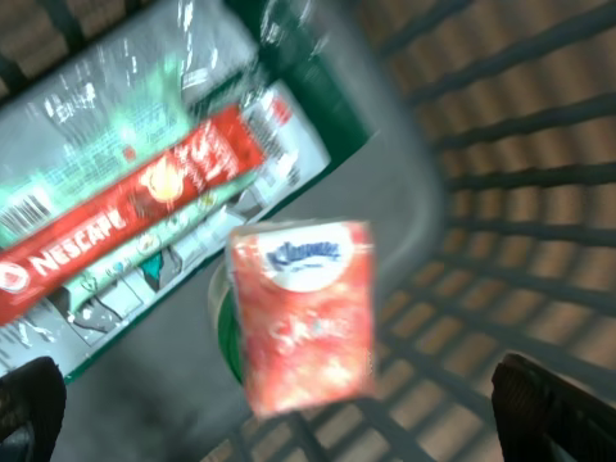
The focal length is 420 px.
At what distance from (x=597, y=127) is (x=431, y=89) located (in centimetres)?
8.8

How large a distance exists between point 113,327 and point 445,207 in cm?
22.3

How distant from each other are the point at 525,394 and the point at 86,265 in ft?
0.61

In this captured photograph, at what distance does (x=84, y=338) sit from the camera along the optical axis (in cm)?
22.3

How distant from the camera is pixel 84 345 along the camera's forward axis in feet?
0.73

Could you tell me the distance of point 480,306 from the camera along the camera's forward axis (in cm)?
22.9

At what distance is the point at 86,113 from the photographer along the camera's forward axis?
20.8 cm

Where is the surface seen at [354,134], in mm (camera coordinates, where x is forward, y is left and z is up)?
(270, -30, 62)

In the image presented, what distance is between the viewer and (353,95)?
265mm

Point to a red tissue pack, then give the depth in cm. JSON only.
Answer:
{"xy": [303, 315], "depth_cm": 16.1}

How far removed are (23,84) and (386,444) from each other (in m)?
0.25

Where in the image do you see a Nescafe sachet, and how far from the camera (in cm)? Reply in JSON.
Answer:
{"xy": [113, 231], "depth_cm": 19.2}

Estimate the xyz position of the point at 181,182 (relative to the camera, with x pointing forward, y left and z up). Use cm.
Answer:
(19.8, 6.1, 2.3)

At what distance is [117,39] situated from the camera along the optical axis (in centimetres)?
21.1

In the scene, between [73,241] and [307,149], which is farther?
[307,149]

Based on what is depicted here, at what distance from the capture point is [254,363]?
15.8 cm

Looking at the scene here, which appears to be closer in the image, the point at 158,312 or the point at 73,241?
the point at 73,241

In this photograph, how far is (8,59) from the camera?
0.18 metres

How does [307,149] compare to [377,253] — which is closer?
[307,149]
